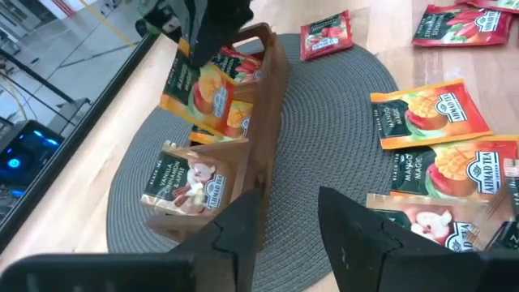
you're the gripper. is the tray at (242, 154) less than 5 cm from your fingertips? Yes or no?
No.
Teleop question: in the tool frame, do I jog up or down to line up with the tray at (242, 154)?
Down.
